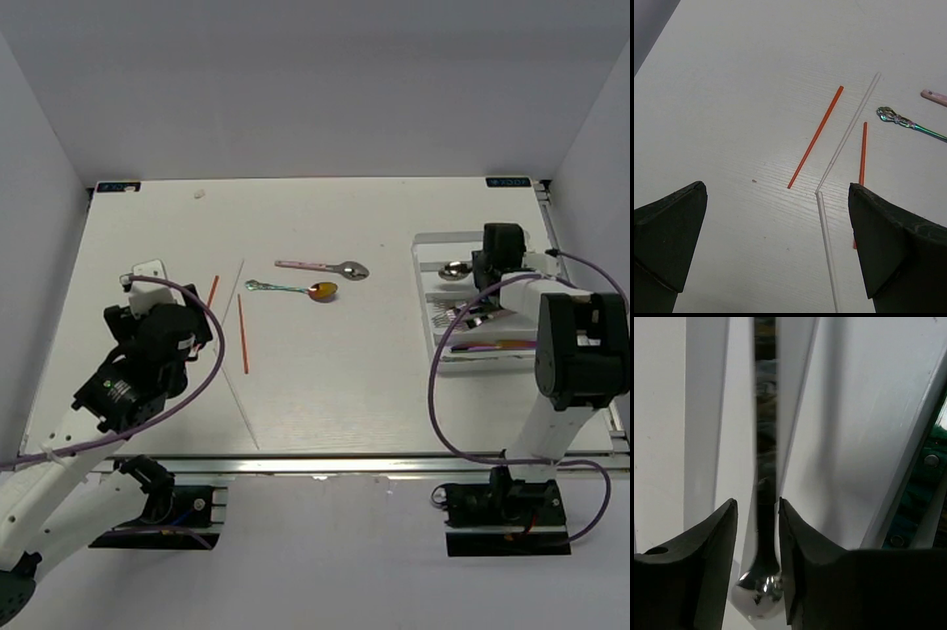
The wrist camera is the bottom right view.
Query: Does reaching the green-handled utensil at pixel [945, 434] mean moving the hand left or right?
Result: right
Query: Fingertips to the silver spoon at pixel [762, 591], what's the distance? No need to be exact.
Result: 5 centimeters
